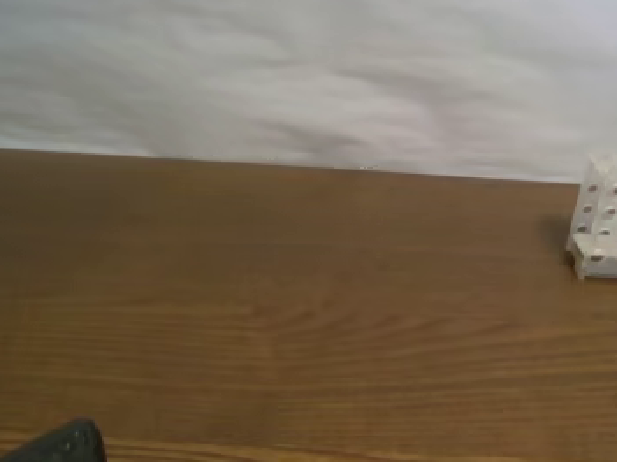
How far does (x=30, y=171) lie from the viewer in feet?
2.071

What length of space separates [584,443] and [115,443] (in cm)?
25.8

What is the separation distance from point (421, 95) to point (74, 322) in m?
0.385

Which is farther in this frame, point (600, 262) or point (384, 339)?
point (600, 262)

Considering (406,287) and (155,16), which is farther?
(155,16)

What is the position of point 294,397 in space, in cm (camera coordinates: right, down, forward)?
(-0.7, 10.0, 34.0)

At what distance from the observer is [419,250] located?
0.482m

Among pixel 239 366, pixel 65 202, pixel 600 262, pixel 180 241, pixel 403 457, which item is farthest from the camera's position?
pixel 65 202

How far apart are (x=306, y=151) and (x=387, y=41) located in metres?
0.148

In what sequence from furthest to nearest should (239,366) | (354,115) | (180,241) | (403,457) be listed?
(354,115), (180,241), (239,366), (403,457)

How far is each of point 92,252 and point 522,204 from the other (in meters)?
0.401

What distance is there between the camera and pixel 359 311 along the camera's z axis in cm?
41.2

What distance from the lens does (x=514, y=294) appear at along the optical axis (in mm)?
424

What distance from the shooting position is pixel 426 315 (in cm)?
40.5

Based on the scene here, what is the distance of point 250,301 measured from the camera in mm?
426

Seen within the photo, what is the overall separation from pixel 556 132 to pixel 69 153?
1.758 ft

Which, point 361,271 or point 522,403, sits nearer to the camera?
point 522,403

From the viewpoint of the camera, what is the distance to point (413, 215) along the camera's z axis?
1.763ft

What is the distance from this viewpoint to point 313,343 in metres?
0.382

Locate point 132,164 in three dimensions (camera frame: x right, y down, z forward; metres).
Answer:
(-0.187, -0.072, 0.645)

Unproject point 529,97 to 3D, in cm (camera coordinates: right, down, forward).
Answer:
(22.9, -13.8, 56.7)

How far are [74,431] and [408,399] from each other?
0.269 m

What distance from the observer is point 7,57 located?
641mm
